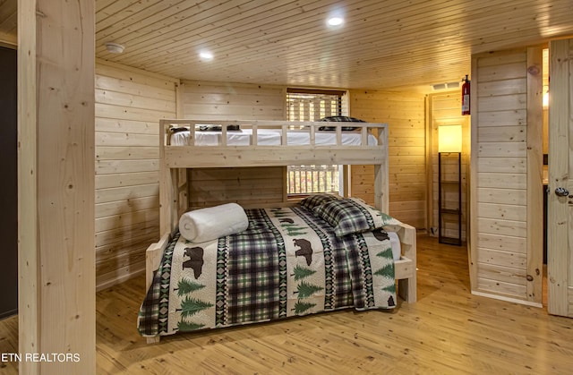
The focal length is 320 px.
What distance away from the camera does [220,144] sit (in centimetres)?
266

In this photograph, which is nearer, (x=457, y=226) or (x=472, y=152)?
(x=472, y=152)

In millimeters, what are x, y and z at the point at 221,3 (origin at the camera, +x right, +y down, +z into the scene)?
(-403, -1145, 1962)

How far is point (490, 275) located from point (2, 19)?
14.0ft

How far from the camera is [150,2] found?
1.95m

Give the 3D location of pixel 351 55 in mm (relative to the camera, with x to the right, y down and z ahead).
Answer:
(616, -1249, 2998)

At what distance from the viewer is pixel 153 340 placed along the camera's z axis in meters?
2.17

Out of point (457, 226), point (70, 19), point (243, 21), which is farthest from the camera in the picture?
point (457, 226)

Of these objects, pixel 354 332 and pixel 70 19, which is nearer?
pixel 70 19

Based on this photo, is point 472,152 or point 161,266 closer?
point 161,266

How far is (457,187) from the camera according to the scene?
453cm

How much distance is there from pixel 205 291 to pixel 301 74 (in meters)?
2.58

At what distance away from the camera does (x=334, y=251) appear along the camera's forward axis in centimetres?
246

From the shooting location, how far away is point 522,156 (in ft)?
8.50

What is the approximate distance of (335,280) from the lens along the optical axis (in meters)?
2.45

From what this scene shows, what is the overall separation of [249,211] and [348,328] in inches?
68.2

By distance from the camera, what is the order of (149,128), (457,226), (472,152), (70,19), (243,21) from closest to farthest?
(70,19) < (243,21) < (472,152) < (149,128) < (457,226)

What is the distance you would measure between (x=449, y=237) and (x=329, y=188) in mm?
1892

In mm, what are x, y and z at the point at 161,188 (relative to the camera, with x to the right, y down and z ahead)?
(-1015, 7, 2568)

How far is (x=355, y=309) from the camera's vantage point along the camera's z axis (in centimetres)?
253

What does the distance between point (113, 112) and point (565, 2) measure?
367 cm

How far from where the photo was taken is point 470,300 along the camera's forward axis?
8.91 feet

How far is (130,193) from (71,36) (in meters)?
2.61
